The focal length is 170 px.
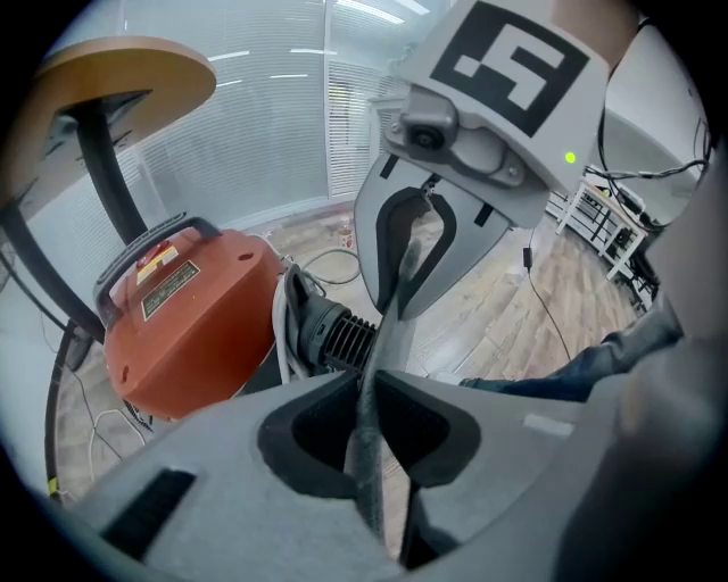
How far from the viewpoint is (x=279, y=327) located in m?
0.120

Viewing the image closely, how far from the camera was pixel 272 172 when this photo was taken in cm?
87.3

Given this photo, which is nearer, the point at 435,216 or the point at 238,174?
the point at 238,174

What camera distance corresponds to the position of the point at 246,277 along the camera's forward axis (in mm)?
104

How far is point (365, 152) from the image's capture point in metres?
1.103

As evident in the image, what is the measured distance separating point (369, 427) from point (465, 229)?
131 millimetres

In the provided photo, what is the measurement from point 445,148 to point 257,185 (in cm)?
120.5

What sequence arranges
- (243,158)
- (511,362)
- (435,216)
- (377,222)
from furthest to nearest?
1. (435,216)
2. (243,158)
3. (511,362)
4. (377,222)

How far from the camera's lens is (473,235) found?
0.089m

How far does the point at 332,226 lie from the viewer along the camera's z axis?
40.33 inches

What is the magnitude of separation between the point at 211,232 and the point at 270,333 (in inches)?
4.74

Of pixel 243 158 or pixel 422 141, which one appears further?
pixel 243 158

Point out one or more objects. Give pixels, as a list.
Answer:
- round wooden desk (124, 67)
- vacuum cleaner (188, 319)

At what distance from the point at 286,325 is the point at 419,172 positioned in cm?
14.2

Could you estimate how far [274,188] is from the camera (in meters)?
0.950

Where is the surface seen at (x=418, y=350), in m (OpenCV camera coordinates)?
(0.181, 0.215, 0.537)

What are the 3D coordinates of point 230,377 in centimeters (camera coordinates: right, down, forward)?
(-9.4, 6.5, 9.5)

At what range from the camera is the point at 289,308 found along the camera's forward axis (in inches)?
4.71
